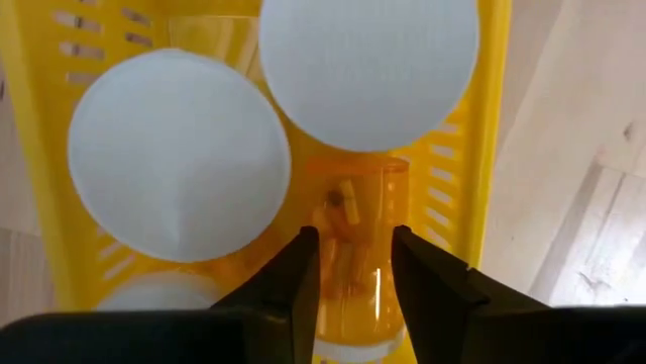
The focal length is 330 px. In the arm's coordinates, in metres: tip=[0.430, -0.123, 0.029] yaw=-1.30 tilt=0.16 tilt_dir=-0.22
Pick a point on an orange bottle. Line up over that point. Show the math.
Orange bottle: at (356, 217)
Going straight down, the gripper lands at: (360, 239)
Gap right in the image ≈ -0.002 m
Gap up in the image ≈ 0.009 m
Image right, in the arm's axes = (cos(yaw), sin(yaw)) = (cos(-1.30), sin(-1.30)) = (0.267, -0.964)
Image up, in the arm's axes = (-sin(yaw), cos(yaw)) = (0.964, 0.267)
Move = gap right × image right + gap up × image up = -0.002 × (0.267, -0.964) + 0.009 × (0.964, 0.267) = (0.008, 0.004) m
Goal = tip + move = (0.430, -0.123) + (0.008, 0.004) = (0.438, -0.119) m
Distance to move = √(0.008² + 0.004²) = 0.009 m
Lined up before moving (within 0.02 m)? 0.009 < 0.02, so yes
